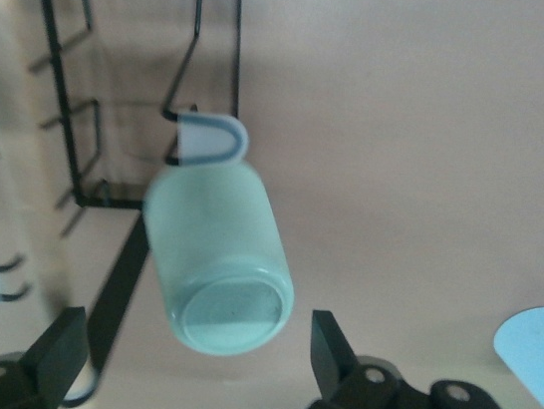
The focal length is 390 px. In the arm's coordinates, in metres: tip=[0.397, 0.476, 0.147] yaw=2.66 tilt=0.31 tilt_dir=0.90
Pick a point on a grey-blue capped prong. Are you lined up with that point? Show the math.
Grey-blue capped prong: at (210, 137)
Spot straight below the gripper: (204, 305)
Error right in the picture ≈ 0.005 m
Error up in the picture ≈ 0.078 m
Picture right, in the arm's axes = (cos(yaw), sin(yaw)) = (cos(2.66), sin(2.66)) = (-0.886, 0.463)
Picture up, in the arm's axes = (-sin(yaw), cos(yaw)) = (-0.463, -0.886)
Move = error right × picture right + error up × picture up = 0.005 × (-0.886, 0.463) + 0.078 × (-0.463, -0.886) = (-0.041, -0.067) m
New position = tip + move = (0.397, 0.476) + (-0.041, -0.067) = (0.356, 0.409) m
Distance to move = √((-0.041)² + (-0.067)²) = 0.079 m
Lined up (within 0.02 m)? 0.079 ≥ 0.02, so no
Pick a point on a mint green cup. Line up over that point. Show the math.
Mint green cup: at (216, 256)
Spot straight below the gripper: (204, 305)
Error right in the picture ≈ 0.005 m
Error up in the picture ≈ 0.021 m
Picture right, in the arm's axes = (cos(yaw), sin(yaw)) = (cos(2.66), sin(2.66)) = (-0.886, 0.463)
Picture up, in the arm's axes = (-sin(yaw), cos(yaw)) = (-0.463, -0.886)
Move = error right × picture right + error up × picture up = 0.005 × (-0.886, 0.463) + 0.021 × (-0.463, -0.886) = (-0.014, -0.016) m
New position = tip + move = (0.397, 0.476) + (-0.014, -0.016) = (0.383, 0.460) m
Distance to move = √((-0.014)² + (-0.016)²) = 0.021 m
Lined up already (within 0.02 m)? 0.021 ≥ 0.02, so no
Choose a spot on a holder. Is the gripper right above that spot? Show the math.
Holder: at (57, 87)
Spot straight below the gripper: (204, 305)
Error right in the picture ≈ -0.122 m
Error up in the picture ≈ 0.068 m
Picture right, in the arm's axes = (cos(yaw), sin(yaw)) = (cos(2.66), sin(2.66)) = (-0.886, 0.463)
Picture up, in the arm's axes = (-sin(yaw), cos(yaw)) = (-0.463, -0.886)
Move = error right × picture right + error up × picture up = -0.122 × (-0.886, 0.463) + 0.068 × (-0.463, -0.886) = (0.077, -0.117) m
New position = tip + move = (0.397, 0.476) + (0.077, -0.117) = (0.474, 0.359) m
Distance to move = √(0.077² + (-0.117)²) = 0.140 m
Lined up (within 0.02 m)? 0.140 ≥ 0.02, so no
